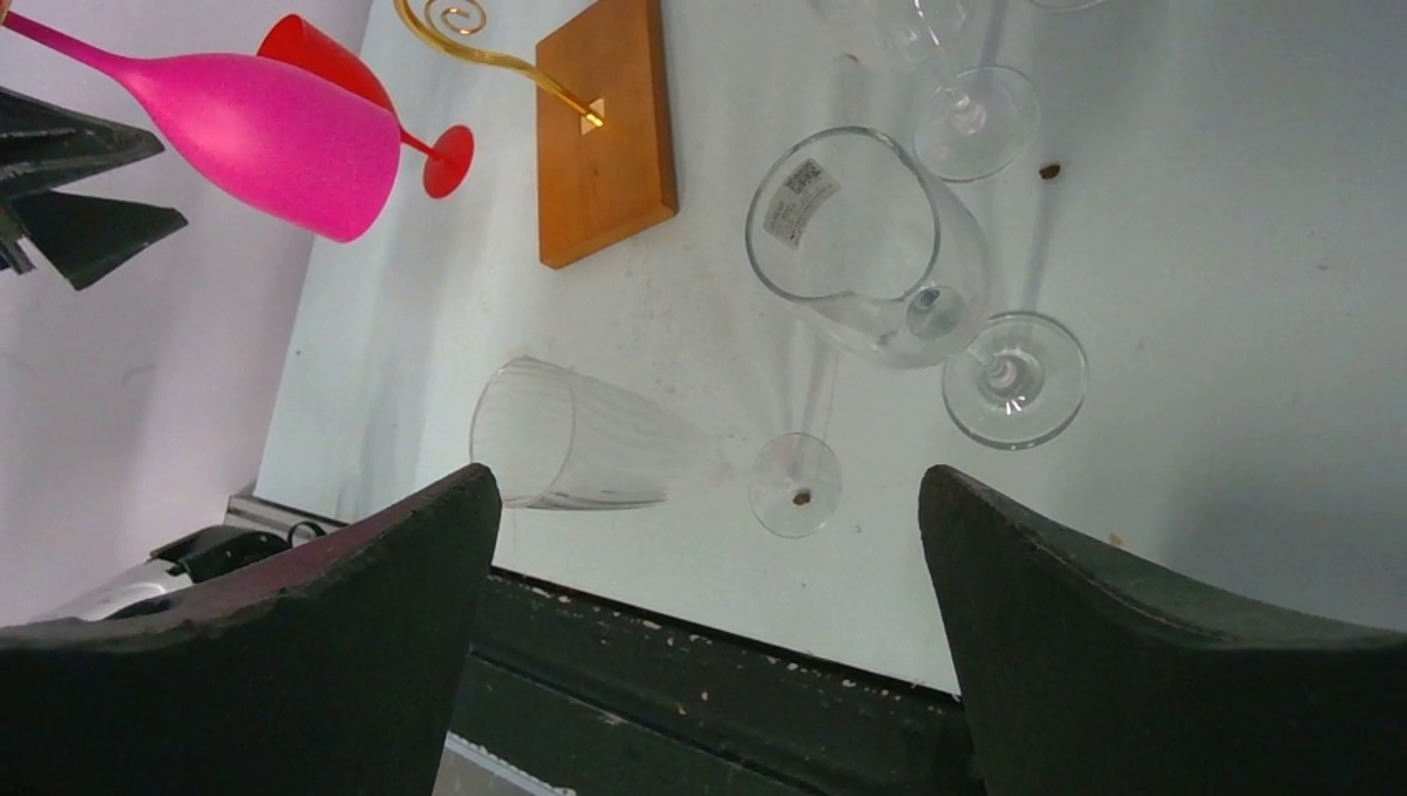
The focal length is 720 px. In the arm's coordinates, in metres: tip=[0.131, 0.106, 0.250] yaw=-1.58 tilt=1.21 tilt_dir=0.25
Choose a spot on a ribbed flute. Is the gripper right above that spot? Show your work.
Ribbed flute: pixel (571, 438)
Spot straight below the gripper: (998, 535)
Error right in the picture ≈ -0.083 m
Error up in the picture ≈ 0.025 m
Picture right, in the arm's axes = (cos(yaw), sin(yaw)) = (cos(-1.58), sin(-1.58)) = (-0.009, -1.000)
Picture up, in the arm's axes = (-sin(yaw), cos(yaw)) = (1.000, -0.009)
Move = error right × picture right + error up × picture up = -0.083 × (-0.009, -1.000) + 0.025 × (1.000, -0.009) = (0.026, 0.083) m
New position = tip + move = (0.131, 0.106) + (0.026, 0.083) = (0.157, 0.189) m
Distance to move = √(0.026² + 0.083²) = 0.087 m
Lined up (within 0.02 m)? 0.087 ≥ 0.02, so no
